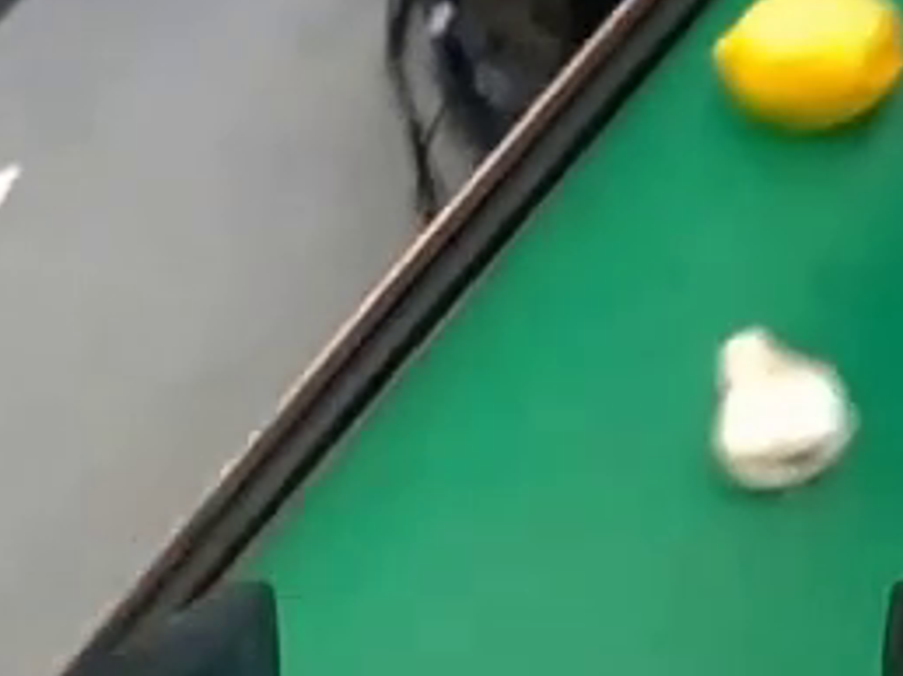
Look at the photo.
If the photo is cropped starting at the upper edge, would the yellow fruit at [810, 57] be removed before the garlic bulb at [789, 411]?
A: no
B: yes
B
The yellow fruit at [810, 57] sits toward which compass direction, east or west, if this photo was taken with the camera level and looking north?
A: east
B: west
A
